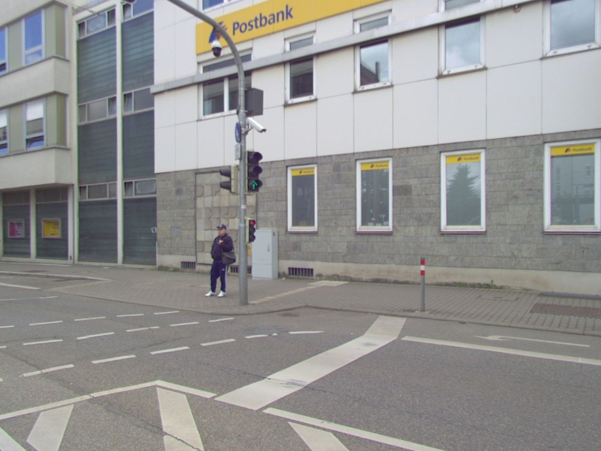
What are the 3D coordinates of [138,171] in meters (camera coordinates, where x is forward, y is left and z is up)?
(19.24, 6.71, 2.15)

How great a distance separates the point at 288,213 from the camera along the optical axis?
13982 mm

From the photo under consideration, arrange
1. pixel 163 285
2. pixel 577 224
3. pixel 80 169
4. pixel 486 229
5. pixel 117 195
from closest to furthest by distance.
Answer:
1. pixel 577 224
2. pixel 486 229
3. pixel 163 285
4. pixel 117 195
5. pixel 80 169

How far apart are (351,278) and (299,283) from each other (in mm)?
1475

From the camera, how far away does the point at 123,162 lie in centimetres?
1959

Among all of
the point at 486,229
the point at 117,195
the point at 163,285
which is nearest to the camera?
the point at 486,229

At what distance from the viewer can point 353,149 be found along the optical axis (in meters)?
12.7

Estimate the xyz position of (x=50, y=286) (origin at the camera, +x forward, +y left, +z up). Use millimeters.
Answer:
(14354, 7743, -1831)

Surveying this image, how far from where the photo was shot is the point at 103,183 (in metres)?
20.4

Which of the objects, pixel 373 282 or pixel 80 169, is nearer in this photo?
pixel 373 282

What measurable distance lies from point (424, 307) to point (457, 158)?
13.6 feet

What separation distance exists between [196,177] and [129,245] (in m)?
5.53

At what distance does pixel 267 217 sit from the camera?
14331mm

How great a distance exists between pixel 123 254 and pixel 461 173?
14219 mm

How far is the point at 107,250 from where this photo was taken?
2052cm

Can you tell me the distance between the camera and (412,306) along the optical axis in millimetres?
9175

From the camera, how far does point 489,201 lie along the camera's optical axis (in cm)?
1090

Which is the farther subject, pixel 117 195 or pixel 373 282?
pixel 117 195

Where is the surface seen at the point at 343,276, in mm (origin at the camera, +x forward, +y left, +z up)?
(12940, -1186, -1380)

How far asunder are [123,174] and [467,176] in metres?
14.1

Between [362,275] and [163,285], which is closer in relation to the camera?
[362,275]

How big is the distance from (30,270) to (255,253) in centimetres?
1206

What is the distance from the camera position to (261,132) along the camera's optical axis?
30.2 ft
